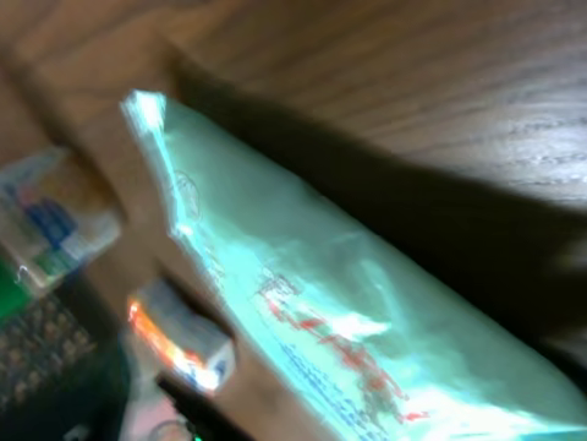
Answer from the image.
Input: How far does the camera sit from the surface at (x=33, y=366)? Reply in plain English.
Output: In camera coordinates, the surface at (x=33, y=366) has a depth of 0.536m.
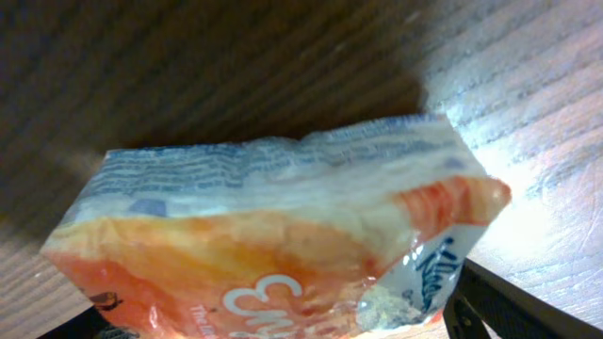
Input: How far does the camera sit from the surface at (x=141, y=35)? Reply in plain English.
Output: In camera coordinates, the surface at (x=141, y=35) has a depth of 0.051m.
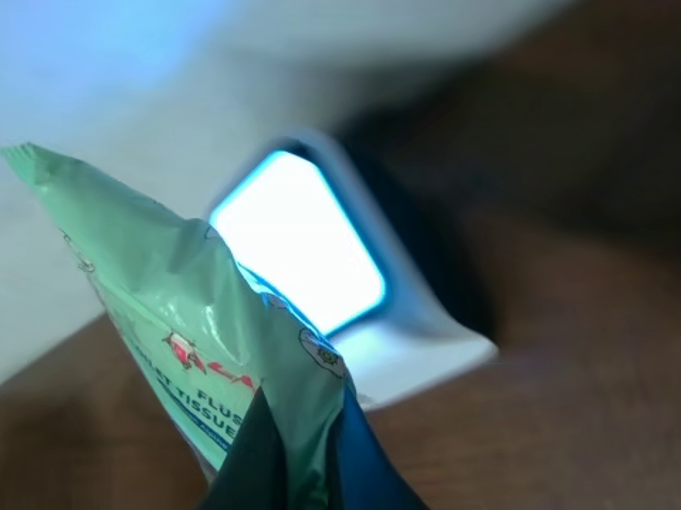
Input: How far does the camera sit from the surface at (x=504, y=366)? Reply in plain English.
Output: In camera coordinates, the surface at (x=504, y=366) has a depth of 0.215m.
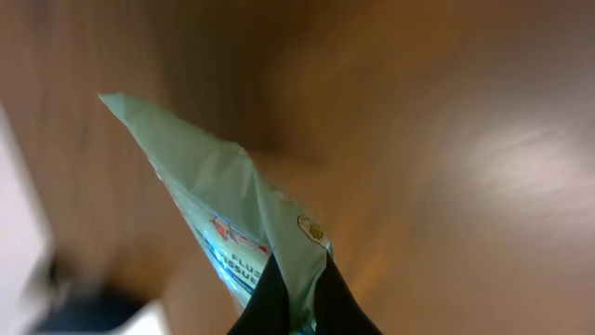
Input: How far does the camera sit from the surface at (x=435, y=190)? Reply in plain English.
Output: In camera coordinates, the surface at (x=435, y=190) has a depth of 0.169m.
